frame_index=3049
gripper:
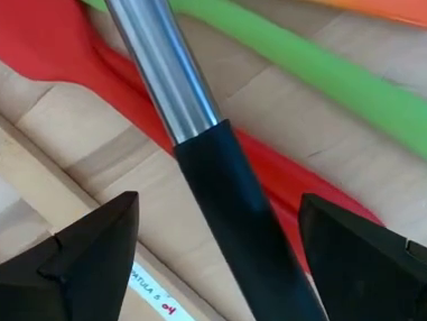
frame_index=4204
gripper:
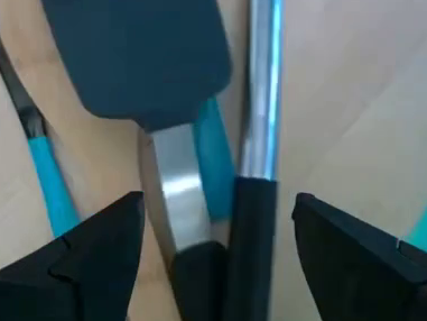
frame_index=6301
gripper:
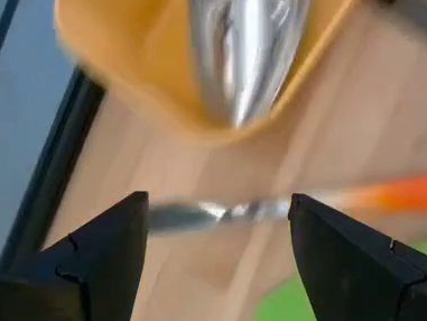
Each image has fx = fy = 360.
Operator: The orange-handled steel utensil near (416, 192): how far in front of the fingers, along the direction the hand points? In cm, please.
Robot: Approx. 8.2 cm.
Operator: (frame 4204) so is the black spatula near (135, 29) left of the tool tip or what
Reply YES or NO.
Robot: YES.
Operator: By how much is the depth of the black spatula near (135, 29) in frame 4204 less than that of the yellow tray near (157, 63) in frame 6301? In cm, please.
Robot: 11.2 cm.
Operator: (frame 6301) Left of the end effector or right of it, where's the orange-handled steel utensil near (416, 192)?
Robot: Right.
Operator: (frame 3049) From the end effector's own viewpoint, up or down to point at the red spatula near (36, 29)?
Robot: Up.
